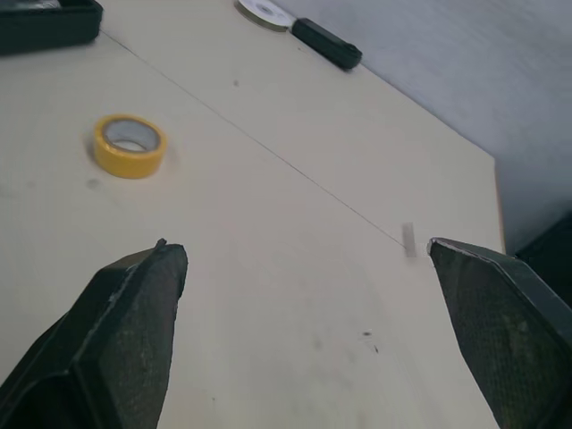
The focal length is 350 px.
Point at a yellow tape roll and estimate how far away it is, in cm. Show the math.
Pixel: (116, 130)
Endpoints: (95, 146), (165, 146)
Size in the image = 165 − 95 = 70 px
Real size ≈ 4.4 cm
Depth = focal length × real size ÷ size in the image = 350 × 4.4 ÷ 70 = 22.0 cm
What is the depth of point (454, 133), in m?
0.610
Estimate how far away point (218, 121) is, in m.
0.322
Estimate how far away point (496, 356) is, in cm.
7.1
